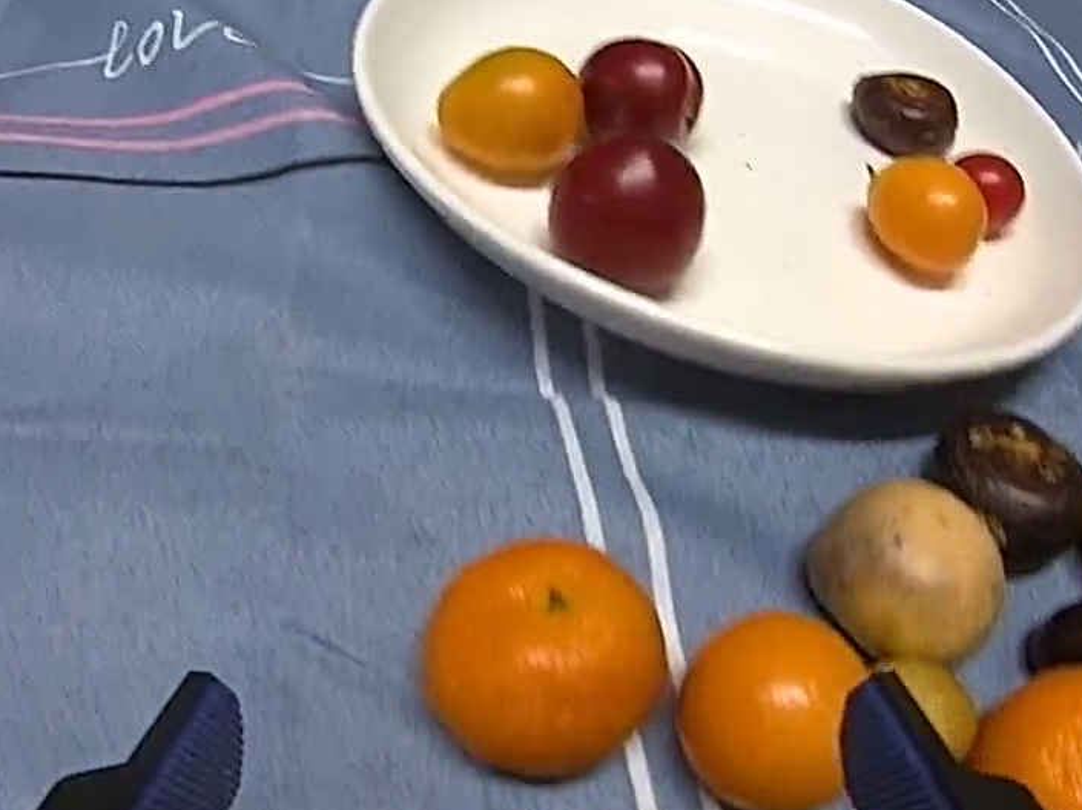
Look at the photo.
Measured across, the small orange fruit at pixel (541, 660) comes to 43 mm.
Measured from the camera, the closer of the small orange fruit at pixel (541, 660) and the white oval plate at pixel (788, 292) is the small orange fruit.
